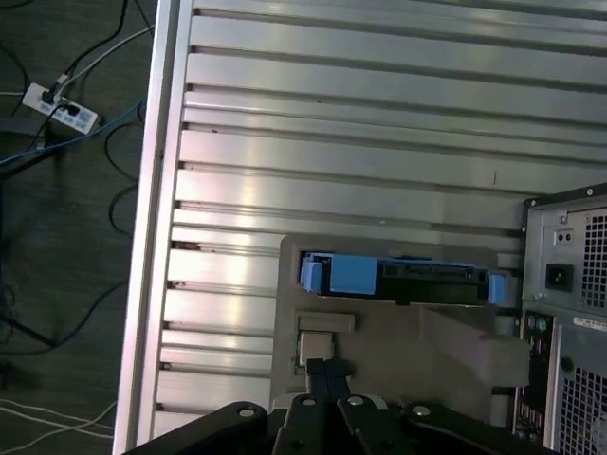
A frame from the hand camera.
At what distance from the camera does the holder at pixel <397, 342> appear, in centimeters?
36.7 centimeters.

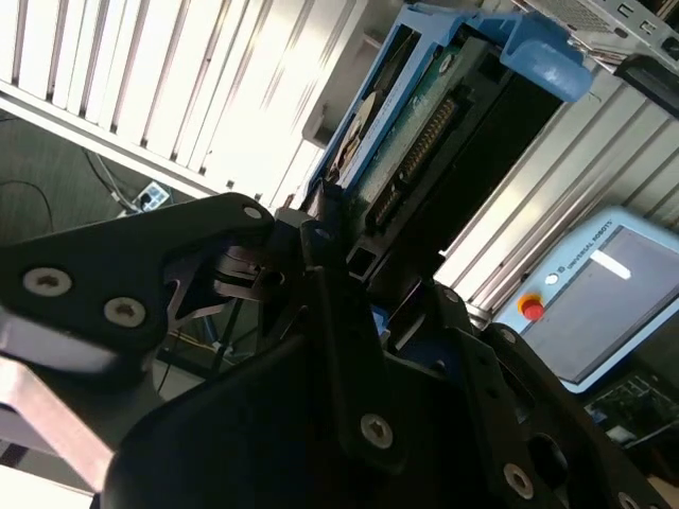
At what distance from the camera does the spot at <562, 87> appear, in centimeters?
9.9 centimeters.

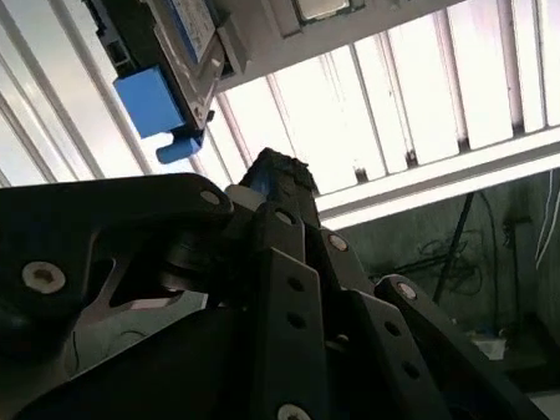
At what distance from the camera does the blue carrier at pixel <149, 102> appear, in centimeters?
19.8 centimeters.

